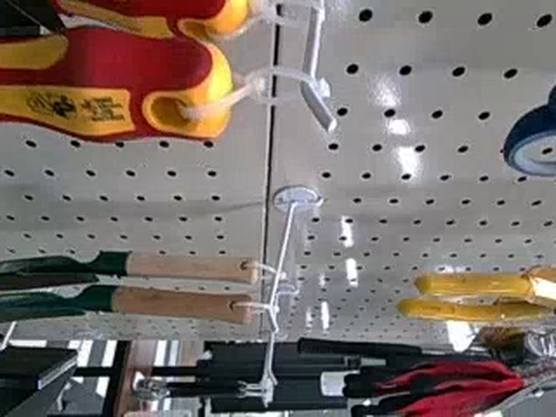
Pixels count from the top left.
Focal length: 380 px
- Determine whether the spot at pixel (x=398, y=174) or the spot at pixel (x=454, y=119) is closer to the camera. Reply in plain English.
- Of the spot at pixel (x=398, y=174) and the spot at pixel (x=454, y=119), the camera is closer to the spot at pixel (x=454, y=119).
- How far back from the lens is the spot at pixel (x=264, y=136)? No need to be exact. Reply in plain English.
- The spot at pixel (x=264, y=136) appears at a camera distance of 244 millimeters.
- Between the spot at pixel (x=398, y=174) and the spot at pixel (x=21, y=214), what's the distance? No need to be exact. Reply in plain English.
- The distance from the spot at pixel (x=398, y=174) to the spot at pixel (x=21, y=214) is 306 millimeters.
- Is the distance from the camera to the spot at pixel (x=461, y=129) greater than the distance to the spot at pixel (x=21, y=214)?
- no
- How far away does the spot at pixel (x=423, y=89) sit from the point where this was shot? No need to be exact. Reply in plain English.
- From the lens, the spot at pixel (x=423, y=89) is about 217 millimeters away.
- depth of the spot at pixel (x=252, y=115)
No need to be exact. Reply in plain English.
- The range from the camera to the spot at pixel (x=252, y=115) is 230 millimeters.
